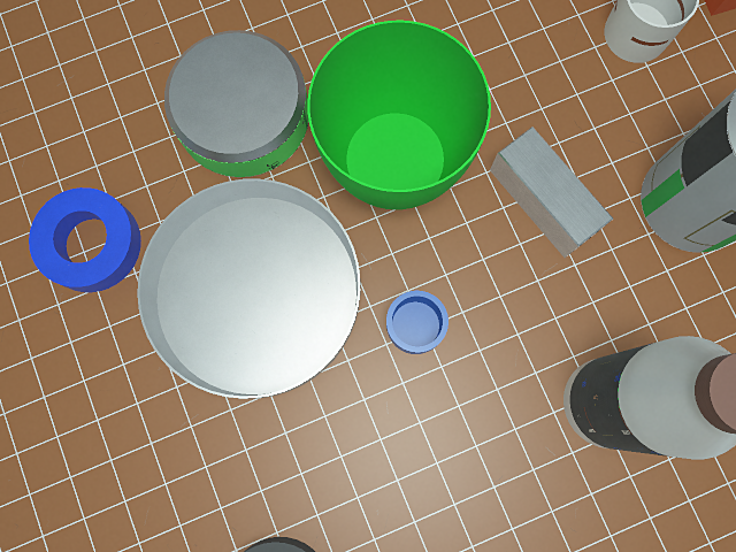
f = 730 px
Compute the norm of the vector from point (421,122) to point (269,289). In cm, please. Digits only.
14
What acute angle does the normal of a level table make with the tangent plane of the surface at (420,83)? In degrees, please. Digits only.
14
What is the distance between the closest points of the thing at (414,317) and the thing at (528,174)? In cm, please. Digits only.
8
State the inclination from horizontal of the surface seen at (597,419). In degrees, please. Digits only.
90
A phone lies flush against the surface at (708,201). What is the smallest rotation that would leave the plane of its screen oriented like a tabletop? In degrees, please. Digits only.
90
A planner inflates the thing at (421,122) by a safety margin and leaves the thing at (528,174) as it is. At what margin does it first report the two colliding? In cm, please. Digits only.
2
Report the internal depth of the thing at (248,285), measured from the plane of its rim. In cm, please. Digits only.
3
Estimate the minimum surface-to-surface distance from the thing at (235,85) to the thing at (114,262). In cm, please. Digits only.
5
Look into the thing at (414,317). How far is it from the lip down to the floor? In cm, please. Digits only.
2
